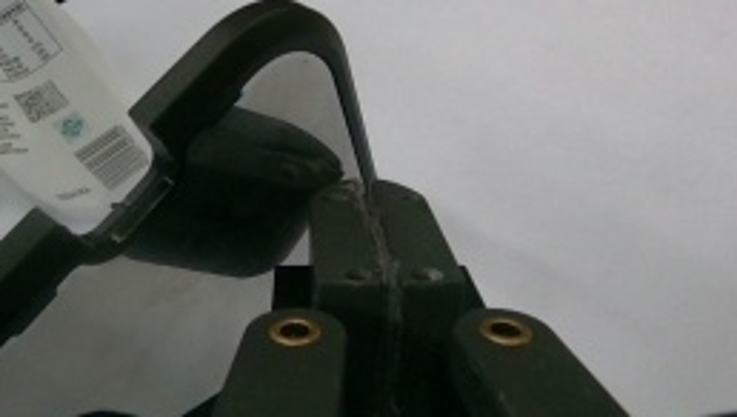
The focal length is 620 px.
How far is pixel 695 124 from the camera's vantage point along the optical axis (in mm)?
234

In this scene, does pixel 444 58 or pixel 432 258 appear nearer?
pixel 432 258

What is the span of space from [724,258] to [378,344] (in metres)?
0.162

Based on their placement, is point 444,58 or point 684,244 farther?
point 444,58

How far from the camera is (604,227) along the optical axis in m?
0.221

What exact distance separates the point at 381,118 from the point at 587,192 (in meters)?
0.098

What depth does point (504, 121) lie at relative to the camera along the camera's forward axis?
26.3cm

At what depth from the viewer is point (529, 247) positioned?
225 mm

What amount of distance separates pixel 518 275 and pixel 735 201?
0.072 metres

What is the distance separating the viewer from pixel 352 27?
337mm

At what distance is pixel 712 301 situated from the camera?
0.196 meters

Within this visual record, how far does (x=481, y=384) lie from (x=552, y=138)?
0.651 feet

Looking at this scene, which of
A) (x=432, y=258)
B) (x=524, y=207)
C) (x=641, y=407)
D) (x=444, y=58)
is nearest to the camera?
(x=432, y=258)

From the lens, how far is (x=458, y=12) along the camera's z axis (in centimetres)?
31.5

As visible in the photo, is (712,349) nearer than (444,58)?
Yes

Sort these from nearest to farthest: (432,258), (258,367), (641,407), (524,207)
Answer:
(258,367) < (432,258) < (641,407) < (524,207)

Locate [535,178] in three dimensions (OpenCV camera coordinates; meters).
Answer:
(0.063, -0.011, 0.242)

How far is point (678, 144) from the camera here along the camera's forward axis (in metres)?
0.232

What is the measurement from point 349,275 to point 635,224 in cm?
16.3

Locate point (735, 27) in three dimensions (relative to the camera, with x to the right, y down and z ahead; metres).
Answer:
(0.143, -0.071, 0.255)

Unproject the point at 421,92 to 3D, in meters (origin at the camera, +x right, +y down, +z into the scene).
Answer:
(0.024, -0.053, 0.289)

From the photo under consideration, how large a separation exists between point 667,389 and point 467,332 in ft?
0.452

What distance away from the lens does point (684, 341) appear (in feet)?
0.629
